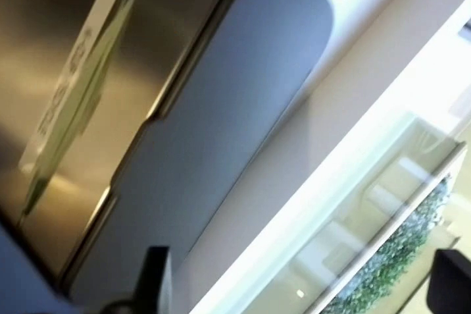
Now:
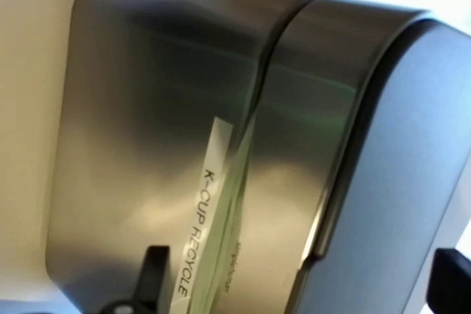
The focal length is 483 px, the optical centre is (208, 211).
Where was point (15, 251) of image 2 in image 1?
out of view
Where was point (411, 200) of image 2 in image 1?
[242, 106]
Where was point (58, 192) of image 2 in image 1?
out of view
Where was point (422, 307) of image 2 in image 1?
[253, 242]
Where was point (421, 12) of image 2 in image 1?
out of view
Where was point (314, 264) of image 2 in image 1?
[152, 125]
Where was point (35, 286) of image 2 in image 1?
out of view
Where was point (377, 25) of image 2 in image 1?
out of view
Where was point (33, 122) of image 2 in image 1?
out of view
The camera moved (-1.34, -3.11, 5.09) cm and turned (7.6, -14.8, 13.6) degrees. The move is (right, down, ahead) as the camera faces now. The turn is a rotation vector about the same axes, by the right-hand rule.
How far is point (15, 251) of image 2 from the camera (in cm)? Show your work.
Match in image 1: out of view, so can't triangulate
Estimated depth ≈ 34.7 cm
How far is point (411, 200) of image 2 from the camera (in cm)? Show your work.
Match in image 1: (242, 106)
Lens distortion: small
With the camera's turn undone = (242, 106) rotated by (-7.6, 14.8, -13.6) degrees = (350, 148)
Shift in x = 350 − 411 = -61 px
Pixels from centre = 350 − 208 = 142 px
Depth = (focal length × move right − pixels from centre × move ahead) ÷ shift = (483 × (-1.34) − 142 × 5.09) ÷ (-61) = (-647.22 − 722.78) ÷ (-61) = -1370 ÷ (-61) = 22.5 cm
